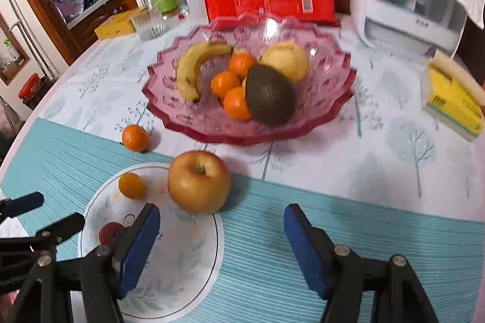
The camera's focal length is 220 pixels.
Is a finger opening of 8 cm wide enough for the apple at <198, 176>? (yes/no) yes
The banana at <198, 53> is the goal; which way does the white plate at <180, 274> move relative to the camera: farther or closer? farther
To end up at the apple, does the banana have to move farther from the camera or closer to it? closer
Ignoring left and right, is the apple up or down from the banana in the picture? down
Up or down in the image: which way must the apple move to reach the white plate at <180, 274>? down
